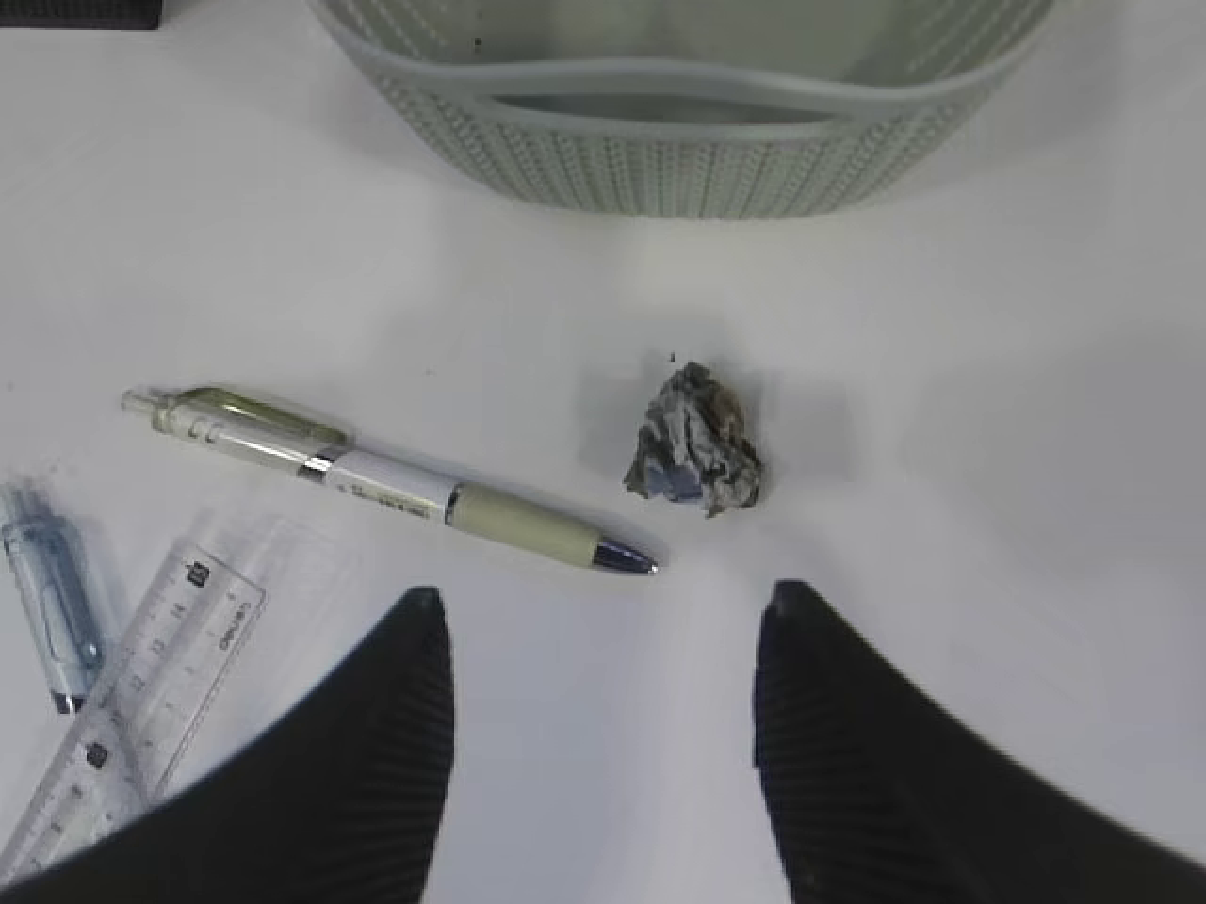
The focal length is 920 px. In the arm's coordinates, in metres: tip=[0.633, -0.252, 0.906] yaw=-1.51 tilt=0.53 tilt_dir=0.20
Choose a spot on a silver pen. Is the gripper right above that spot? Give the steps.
Silver pen: pixel (228, 422)
Spot straight below the gripper: (625, 560)
Error right in the picture ≈ -0.104 m
Error up in the picture ≈ 0.037 m
Picture right, in the arm's axes = (cos(yaw), sin(yaw)) = (cos(-1.51), sin(-1.51)) = (0.061, -0.998)
Picture up, in the arm's axes = (-sin(yaw), cos(yaw)) = (0.998, 0.061)
Move = error right * picture right + error up * picture up = -0.104 * (0.061, -0.998) + 0.037 * (0.998, 0.061) = (0.031, 0.106) m
Target = tip + move = (0.633, -0.252) + (0.031, 0.106) = (0.664, -0.146) m
Distance to move = sqrt(0.031^2 + 0.106^2) = 0.110 m
Lined up (within 0.02 m)? 0.110 >= 0.02, so no
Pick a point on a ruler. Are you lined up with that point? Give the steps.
Ruler: pixel (132, 733)
Spot straight below the gripper: (625, 560)
Error right in the picture ≈ -0.124 m
Error up in the picture ≈ -0.041 m
Picture right, in the arm's axes = (cos(yaw), sin(yaw)) = (cos(-1.51), sin(-1.51)) = (0.061, -0.998)
Picture up, in the arm's axes = (-sin(yaw), cos(yaw)) = (0.998, 0.061)
Move = error right * picture right + error up * picture up = -0.124 * (0.061, -0.998) + (-0.041) * (0.998, 0.061) = (-0.048, 0.121) m
Target = tip + move = (0.633, -0.252) + (-0.048, 0.121) = (0.585, -0.131) m
Distance to move = sqrt((-0.048)^2 + 0.121^2) = 0.130 m
Lined up (within 0.02 m)? 0.130 >= 0.02, so no
